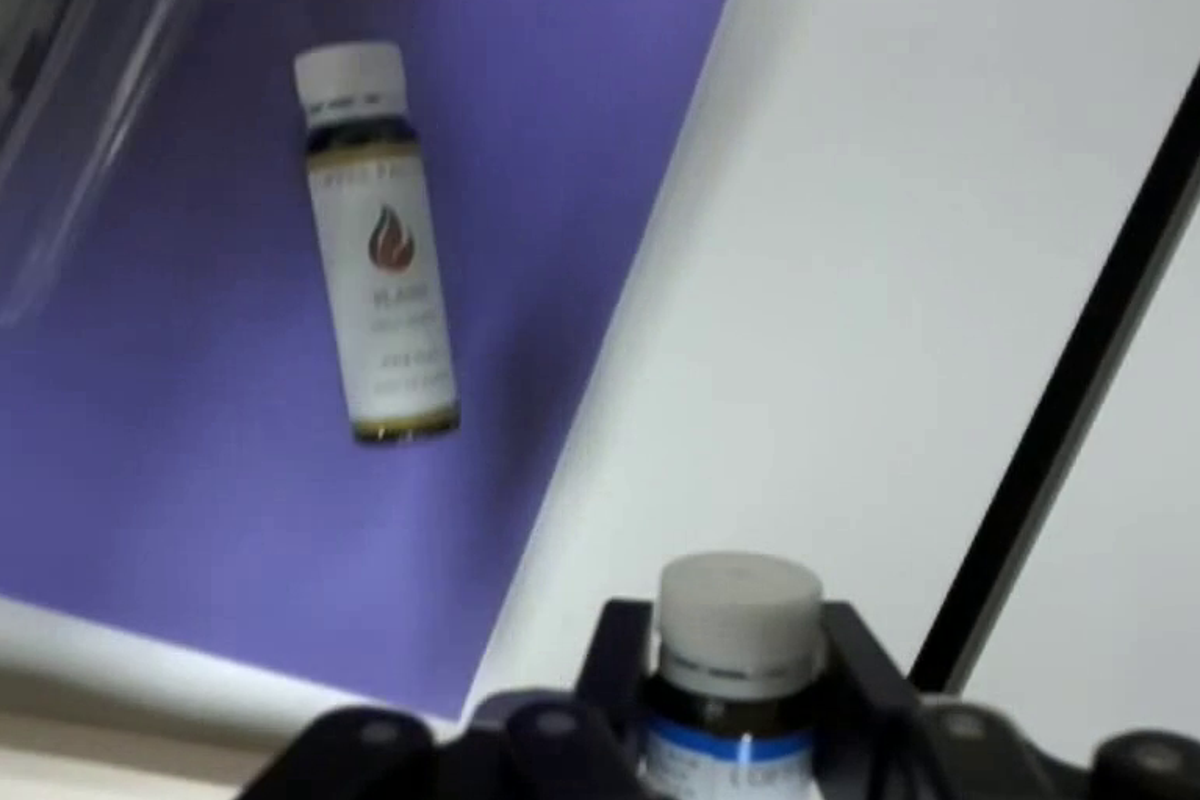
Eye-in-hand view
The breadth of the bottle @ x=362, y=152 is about 22 mm.
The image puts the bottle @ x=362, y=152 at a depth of 223 mm.
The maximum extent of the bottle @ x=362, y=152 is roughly 77 mm.
